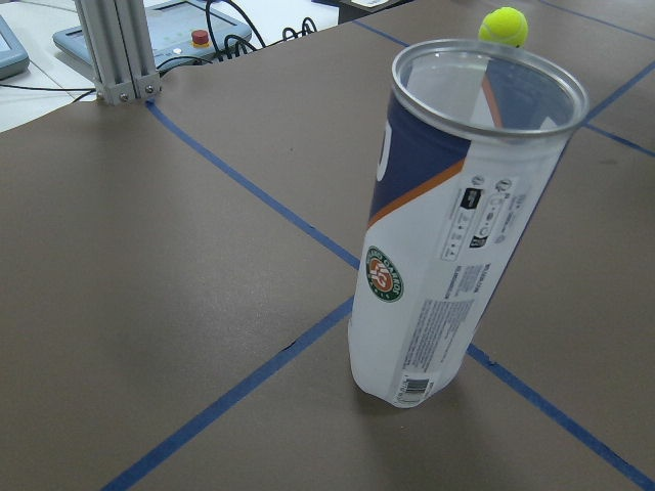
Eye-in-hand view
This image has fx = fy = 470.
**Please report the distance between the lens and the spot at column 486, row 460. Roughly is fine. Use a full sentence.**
The estimated depth of the spot at column 486, row 460 from the camera is 293 mm.

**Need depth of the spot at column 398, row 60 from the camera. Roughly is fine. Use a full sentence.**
The distance from the camera to the spot at column 398, row 60 is 192 mm.

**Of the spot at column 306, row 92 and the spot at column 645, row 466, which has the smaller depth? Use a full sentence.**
Out of the spot at column 306, row 92 and the spot at column 645, row 466, closest to the camera is the spot at column 645, row 466.

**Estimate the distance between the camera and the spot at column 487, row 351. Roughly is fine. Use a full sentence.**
The distance from the camera to the spot at column 487, row 351 is 350 mm.

